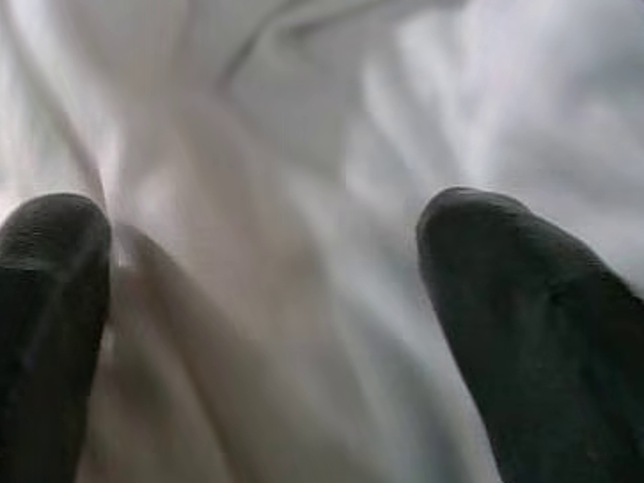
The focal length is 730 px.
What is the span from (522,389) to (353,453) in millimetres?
26

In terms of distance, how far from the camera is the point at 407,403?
3.88 inches

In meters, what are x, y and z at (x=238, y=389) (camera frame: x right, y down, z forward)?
(-0.011, 0.020, 0.099)

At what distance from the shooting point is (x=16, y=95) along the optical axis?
0.394 feet

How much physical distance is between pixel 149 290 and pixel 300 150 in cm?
4.3

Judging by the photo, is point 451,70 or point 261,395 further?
point 451,70

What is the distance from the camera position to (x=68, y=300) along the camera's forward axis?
74mm

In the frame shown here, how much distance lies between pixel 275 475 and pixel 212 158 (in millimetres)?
54

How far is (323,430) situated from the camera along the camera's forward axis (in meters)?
0.097

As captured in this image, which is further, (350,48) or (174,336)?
(350,48)

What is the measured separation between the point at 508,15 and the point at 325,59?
0.036 metres

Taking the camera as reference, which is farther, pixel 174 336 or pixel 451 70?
pixel 451 70

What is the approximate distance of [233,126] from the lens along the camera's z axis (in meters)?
0.130

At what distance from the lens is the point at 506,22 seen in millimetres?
139

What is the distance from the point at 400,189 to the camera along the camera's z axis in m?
0.117

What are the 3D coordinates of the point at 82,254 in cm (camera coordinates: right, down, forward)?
(-2.8, 0.2, 8.3)

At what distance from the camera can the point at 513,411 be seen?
80 millimetres
